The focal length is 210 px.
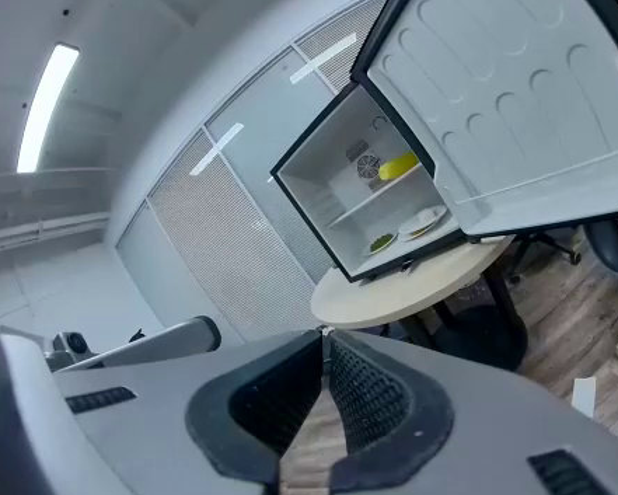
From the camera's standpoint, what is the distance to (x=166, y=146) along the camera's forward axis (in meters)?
1.90

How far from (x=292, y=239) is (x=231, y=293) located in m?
0.88

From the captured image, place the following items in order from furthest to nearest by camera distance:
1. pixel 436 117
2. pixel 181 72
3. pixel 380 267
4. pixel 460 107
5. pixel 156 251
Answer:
pixel 156 251
pixel 181 72
pixel 380 267
pixel 436 117
pixel 460 107

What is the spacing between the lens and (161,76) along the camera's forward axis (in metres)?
1.70

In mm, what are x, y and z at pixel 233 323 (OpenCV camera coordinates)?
(-810, 812, 2171)

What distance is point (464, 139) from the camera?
0.895ft

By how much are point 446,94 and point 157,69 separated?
9.924 ft

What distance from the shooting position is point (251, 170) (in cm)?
173.2

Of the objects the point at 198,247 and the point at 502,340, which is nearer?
the point at 502,340

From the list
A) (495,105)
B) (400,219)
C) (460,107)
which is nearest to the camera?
(495,105)

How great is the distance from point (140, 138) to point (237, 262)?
1.95 m

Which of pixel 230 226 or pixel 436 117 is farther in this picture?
pixel 230 226

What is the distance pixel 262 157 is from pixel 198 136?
75.5 centimetres

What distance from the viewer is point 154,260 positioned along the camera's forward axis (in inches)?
90.35

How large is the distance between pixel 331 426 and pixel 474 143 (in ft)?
4.91

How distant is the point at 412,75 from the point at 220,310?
7.935ft

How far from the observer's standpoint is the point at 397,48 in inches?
9.77

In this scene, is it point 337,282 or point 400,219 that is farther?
point 337,282

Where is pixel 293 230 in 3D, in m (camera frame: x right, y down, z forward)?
(-0.131, -0.141, 1.774)

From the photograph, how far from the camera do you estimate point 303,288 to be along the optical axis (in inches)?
73.05

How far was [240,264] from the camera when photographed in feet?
6.45

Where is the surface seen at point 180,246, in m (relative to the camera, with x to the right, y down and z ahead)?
(-1.394, 0.001, 2.123)

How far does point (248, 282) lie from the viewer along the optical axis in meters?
1.99
